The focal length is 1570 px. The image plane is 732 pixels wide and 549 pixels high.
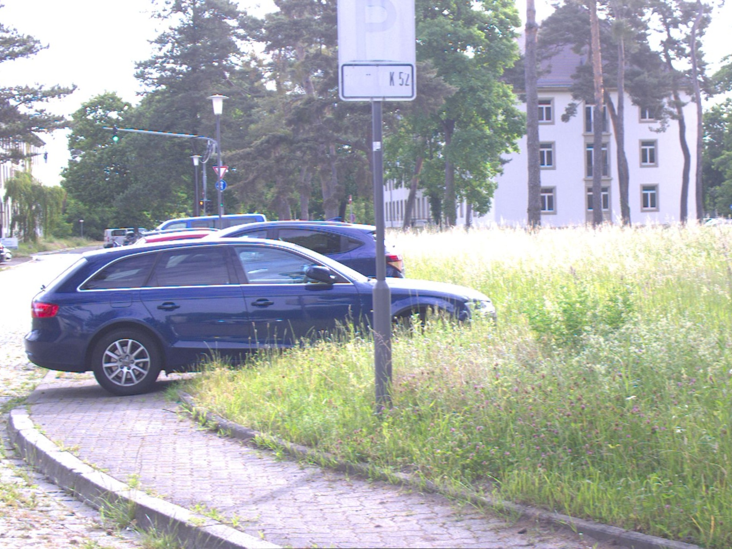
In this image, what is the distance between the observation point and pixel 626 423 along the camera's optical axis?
328 inches

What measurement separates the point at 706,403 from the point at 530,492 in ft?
3.75

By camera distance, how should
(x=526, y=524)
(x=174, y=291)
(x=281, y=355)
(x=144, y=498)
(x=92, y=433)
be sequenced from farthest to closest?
1. (x=174, y=291)
2. (x=281, y=355)
3. (x=92, y=433)
4. (x=144, y=498)
5. (x=526, y=524)

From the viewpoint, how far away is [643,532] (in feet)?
23.4

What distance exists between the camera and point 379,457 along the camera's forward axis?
9202 millimetres

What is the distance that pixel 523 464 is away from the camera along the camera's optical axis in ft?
26.9

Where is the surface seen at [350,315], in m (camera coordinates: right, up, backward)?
(-0.15, -0.39, -14.89)

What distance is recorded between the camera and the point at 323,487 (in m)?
9.01

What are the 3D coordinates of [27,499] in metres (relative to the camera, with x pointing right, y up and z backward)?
(-2.03, -1.34, -9.42)

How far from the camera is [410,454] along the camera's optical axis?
29.8 feet

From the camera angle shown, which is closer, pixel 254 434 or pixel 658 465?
pixel 658 465

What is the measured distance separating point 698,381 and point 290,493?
8.04 ft

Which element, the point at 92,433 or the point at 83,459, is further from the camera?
the point at 92,433

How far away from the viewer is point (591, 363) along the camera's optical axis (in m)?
9.37

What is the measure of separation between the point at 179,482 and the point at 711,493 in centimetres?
343

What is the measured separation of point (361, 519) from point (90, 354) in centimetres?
716

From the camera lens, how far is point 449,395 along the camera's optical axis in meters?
9.65

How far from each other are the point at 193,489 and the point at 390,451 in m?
1.17

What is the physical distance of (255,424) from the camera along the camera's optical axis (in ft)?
36.3

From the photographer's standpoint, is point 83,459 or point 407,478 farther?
point 83,459

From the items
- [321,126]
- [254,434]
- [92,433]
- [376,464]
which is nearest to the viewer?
[376,464]

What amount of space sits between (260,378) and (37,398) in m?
3.14

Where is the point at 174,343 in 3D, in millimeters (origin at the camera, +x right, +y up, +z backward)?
(-1819, -655, -14905)
